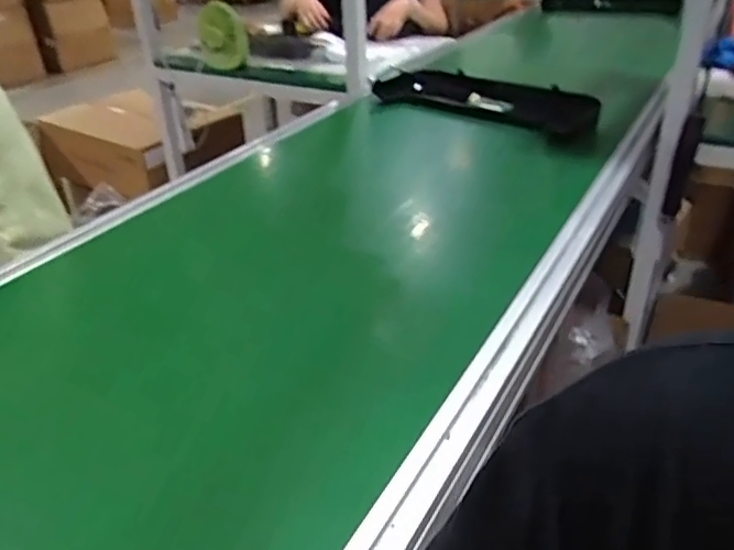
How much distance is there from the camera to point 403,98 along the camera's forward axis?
1.45 metres

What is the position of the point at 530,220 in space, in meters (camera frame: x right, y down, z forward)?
(0.337, -0.112, 1.301)

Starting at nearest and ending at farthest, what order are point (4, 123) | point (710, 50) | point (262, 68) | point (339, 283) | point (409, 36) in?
1. point (4, 123)
2. point (339, 283)
3. point (710, 50)
4. point (262, 68)
5. point (409, 36)

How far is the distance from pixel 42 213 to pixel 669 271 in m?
2.01

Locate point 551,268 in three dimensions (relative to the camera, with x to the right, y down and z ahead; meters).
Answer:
(0.235, -0.008, 0.805)

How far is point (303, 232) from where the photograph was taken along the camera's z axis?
123.8 centimetres

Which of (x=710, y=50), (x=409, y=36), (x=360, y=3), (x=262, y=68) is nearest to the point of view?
(x=710, y=50)

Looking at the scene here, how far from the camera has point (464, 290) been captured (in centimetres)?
133.2

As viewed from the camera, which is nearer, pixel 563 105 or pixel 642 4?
pixel 563 105

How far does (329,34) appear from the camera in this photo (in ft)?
6.46

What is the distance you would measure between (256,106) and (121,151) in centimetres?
55.6

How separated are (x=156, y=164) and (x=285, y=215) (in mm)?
1178

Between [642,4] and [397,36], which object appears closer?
[397,36]

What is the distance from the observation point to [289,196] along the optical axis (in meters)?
1.24

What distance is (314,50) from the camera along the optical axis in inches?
74.59

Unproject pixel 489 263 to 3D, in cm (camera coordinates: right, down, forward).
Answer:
(25.4, -2.4, 131.7)

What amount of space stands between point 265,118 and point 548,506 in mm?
2298

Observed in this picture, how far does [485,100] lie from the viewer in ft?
4.52

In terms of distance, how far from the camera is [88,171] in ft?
8.66

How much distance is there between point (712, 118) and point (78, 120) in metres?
2.36

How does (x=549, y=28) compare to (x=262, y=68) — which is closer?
(x=262, y=68)

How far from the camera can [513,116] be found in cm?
133.5

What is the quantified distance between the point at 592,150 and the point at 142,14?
1350 millimetres
